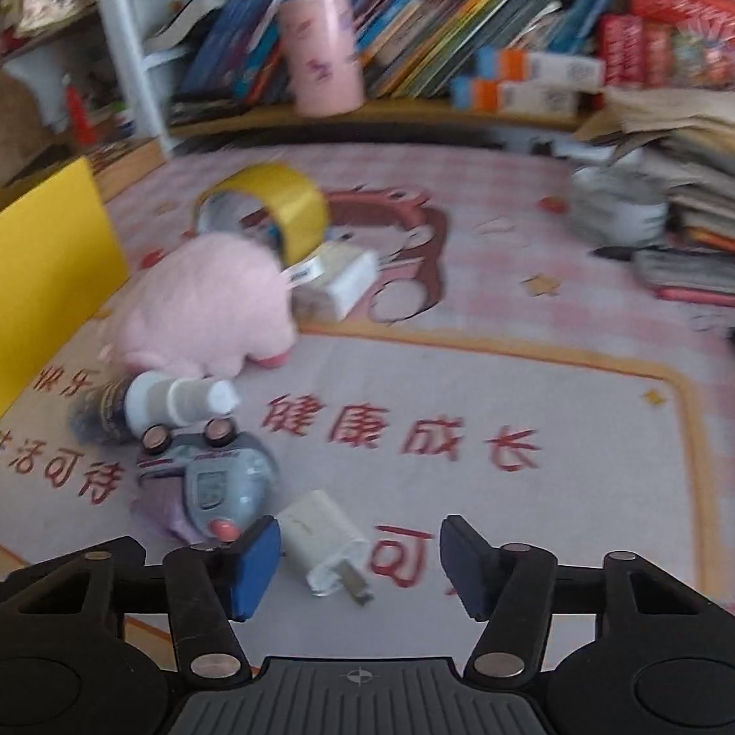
Before the grasp: does the white charger plug at pixel x=326, y=545 fit within a 2 inches grip aperture?
yes
Which one is more distant from the lens: the yellow tape roll or the white charger plug at pixel x=326, y=545?
the yellow tape roll
